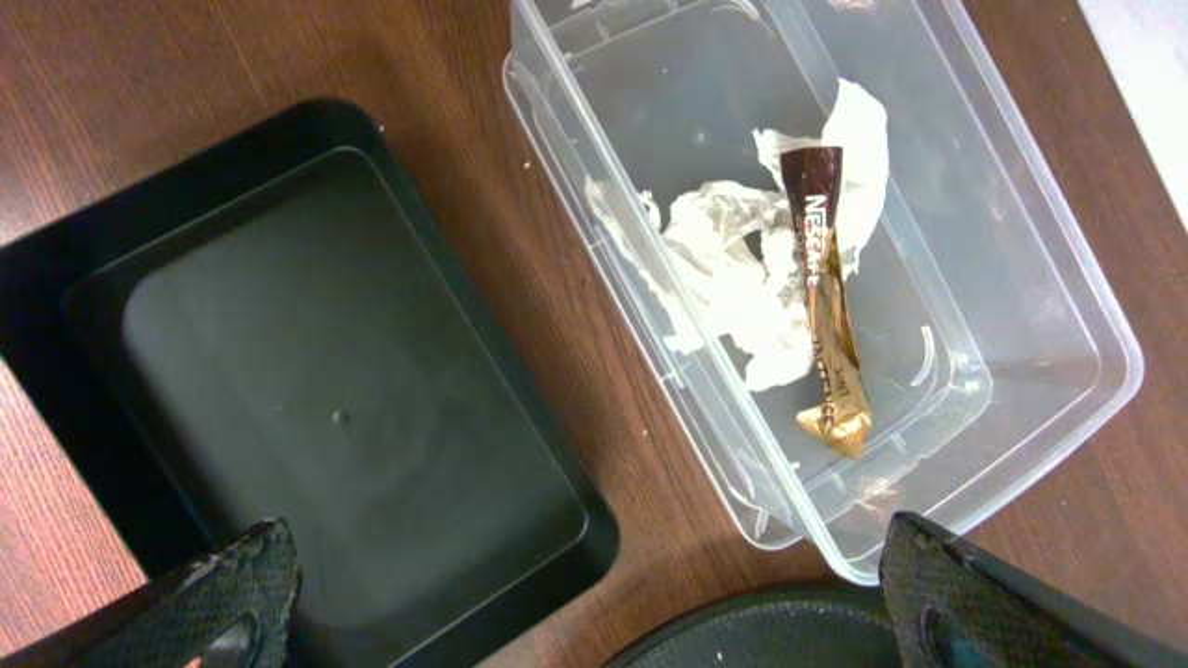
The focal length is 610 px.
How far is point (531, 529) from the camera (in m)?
0.328
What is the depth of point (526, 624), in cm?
30.1
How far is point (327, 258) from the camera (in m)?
0.317
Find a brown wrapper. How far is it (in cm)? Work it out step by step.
Position in the image: (839, 420)
Opposite edges: (818, 150), (836, 450)
Apparent span = √((836 - 818)² + (450 - 150)²) = 301 px
Physical span ≈ 16.8 cm
Depth = focal length · physical span / apparent span = 610 · 16.8 / 301 = 34.0 cm
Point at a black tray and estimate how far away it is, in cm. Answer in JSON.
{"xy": [257, 351], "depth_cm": 30.9}
